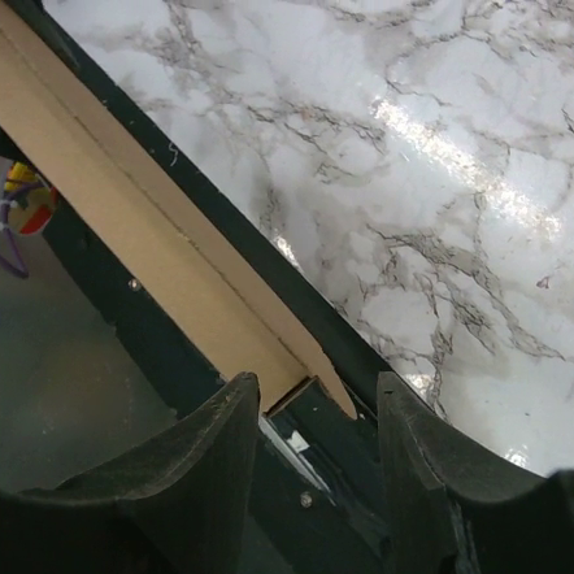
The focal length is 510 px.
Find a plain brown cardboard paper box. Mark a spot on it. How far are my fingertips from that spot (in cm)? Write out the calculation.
Where the fingertips would meet: pixel (316, 382), depth ≈ 14.9 cm
Plain brown cardboard paper box: pixel (213, 295), depth ≈ 17.7 cm
Forward = object depth - fingertip depth = 17.7 - 14.9 = 2.8 cm
Right of the fingertips ≈ -3.7 cm
Down from the fingertips ≈ -2.6 cm
Distance = sqrt(forward^2 + right^2 + down^2) = sqrt(2.8^2 + (-3.7)^2 + (-2.6)^2) = 5.3 cm
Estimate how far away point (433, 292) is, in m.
0.345
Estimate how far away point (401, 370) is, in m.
0.351
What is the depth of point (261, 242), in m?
0.407
